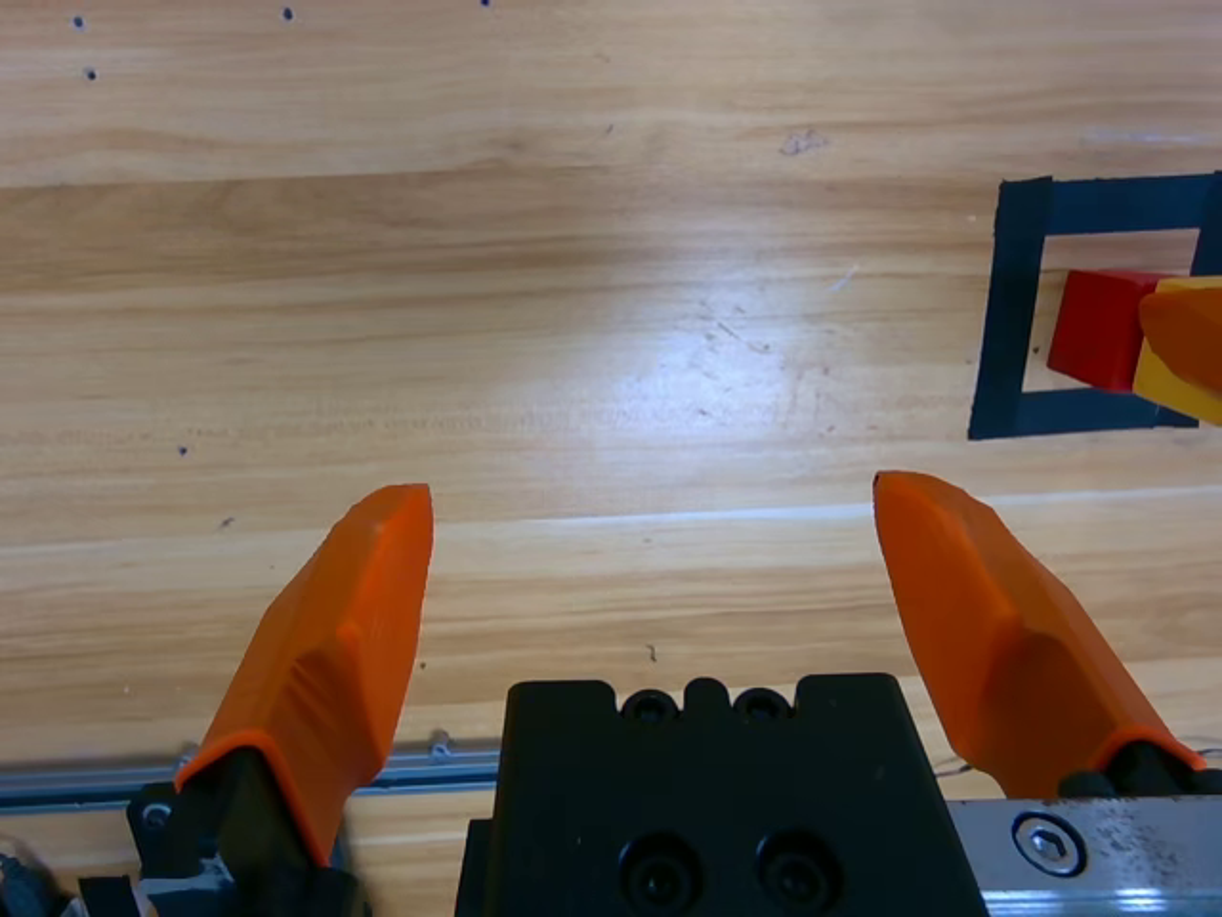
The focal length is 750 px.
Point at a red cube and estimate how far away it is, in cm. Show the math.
Pixel: (1096, 339)
Opposite edges: (1086, 382), (1117, 272)
Span in pixels = sqrt((1117 - 1086)^2 + (382 - 272)^2) = 114 px
Real span: about 4.1 cm
Distance from the camera = focal length * real span / span in pixels = 750 * 4.1 / 114 = 27.0 cm
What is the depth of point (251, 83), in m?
0.26
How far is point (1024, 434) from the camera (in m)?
0.32
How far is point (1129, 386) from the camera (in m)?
0.27
